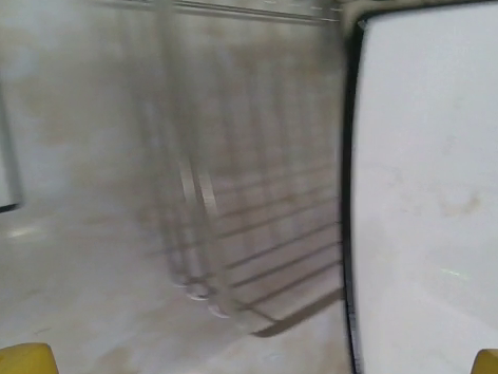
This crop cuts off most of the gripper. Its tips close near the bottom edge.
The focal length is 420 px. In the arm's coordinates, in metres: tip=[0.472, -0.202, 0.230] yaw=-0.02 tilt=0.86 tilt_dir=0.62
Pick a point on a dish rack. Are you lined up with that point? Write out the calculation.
Dish rack: pixel (232, 40)
Going straight down, the gripper lands at: (24, 274)
Error right in the image ≈ 0.152 m
Error up in the image ≈ 0.185 m
Image right, in the arm's axes = (cos(yaw), sin(yaw)) = (cos(-0.02), sin(-0.02)) = (1.000, -0.020)
Image up, in the arm's axes = (-sin(yaw), cos(yaw)) = (0.020, 1.000)
Move = error right × image right + error up × image up = 0.152 × (1.000, -0.020) + 0.185 × (0.020, 1.000) = (0.156, 0.182) m
New position = tip + move = (0.472, -0.202) + (0.156, 0.182) = (0.628, -0.020) m
Length of the move = √(0.156² + 0.182²) = 0.240 m
Lined up (within 0.02 m)? 0.240 ≥ 0.02, so no
